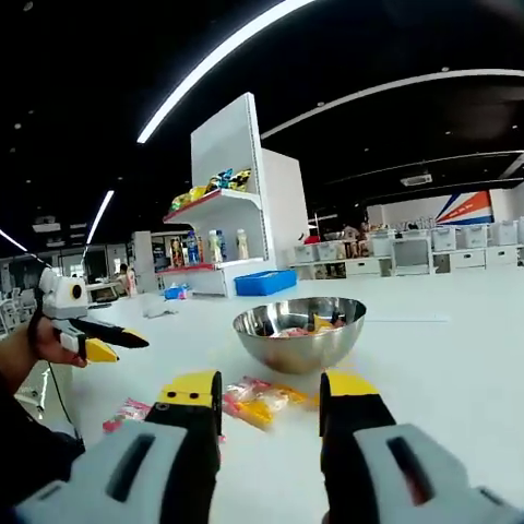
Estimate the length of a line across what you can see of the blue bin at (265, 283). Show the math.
Actual size ≈ 31.8 cm
Edge pixels: (235, 289), (296, 277)
Size in the image = √((296 - 235)² + (289 - 277)²) = 62 px
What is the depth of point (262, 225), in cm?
132.1
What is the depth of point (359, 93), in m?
2.086
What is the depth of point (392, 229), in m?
2.148
